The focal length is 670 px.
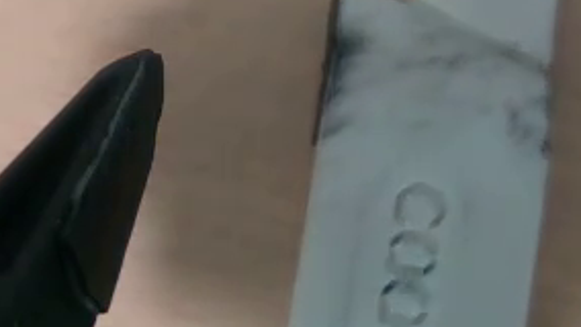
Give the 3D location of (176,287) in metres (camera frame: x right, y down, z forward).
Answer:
(-0.024, 0.026, 0.152)

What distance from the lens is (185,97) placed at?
151 millimetres

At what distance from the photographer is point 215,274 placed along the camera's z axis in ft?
0.496

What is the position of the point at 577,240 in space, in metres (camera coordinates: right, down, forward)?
(0.061, 0.016, 0.137)

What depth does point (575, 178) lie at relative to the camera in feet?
0.447

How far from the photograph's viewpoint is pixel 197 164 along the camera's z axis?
0.496ft

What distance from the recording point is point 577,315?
0.138 m

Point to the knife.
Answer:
(440, 215)

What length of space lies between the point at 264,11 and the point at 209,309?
0.066 m

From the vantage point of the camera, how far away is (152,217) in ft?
0.501

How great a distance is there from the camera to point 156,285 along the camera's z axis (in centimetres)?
15.3

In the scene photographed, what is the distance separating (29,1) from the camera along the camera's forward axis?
0.156 m
